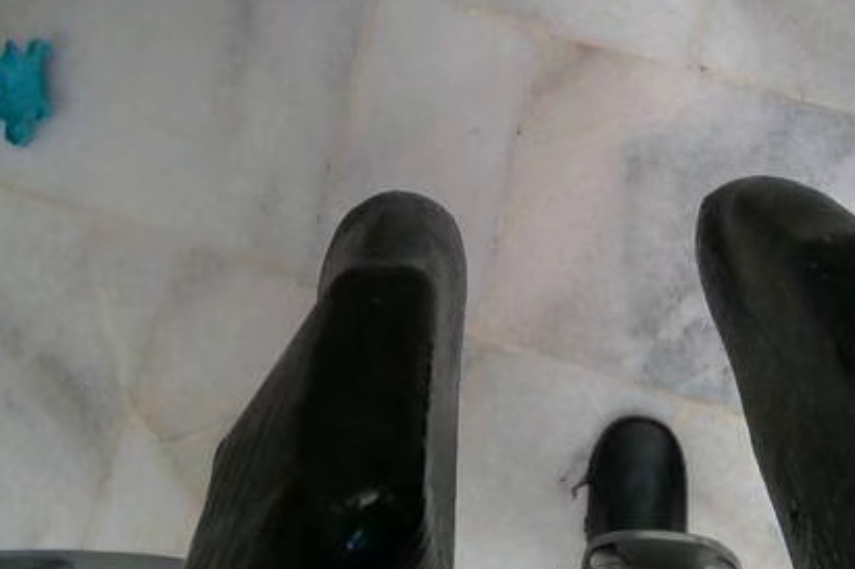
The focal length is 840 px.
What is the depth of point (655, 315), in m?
0.642
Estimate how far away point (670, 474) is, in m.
0.608
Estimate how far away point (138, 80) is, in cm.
73.0
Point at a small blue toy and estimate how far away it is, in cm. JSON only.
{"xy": [17, 78], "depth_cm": 72.6}
